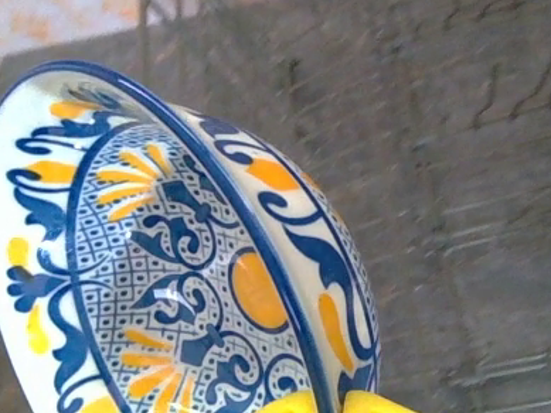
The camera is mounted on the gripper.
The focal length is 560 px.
Estimate the distance from the camera to the surface at (16, 246).
Options: 15.9 cm | 55.2 cm | 29.7 cm | 102.6 cm
15.9 cm

What is the distance between the camera and the surface at (252, 72)?
Options: 59.3 cm | 33.9 cm
59.3 cm

how far apart the surface at (116, 116) and the surface at (16, 246)
Options: 13.0 cm | 3.4 cm | 8.3 cm | 5.3 cm
5.3 cm

Estimate the camera's range to the surface at (490, 348).
Options: 54.9 cm | 38.9 cm
38.9 cm

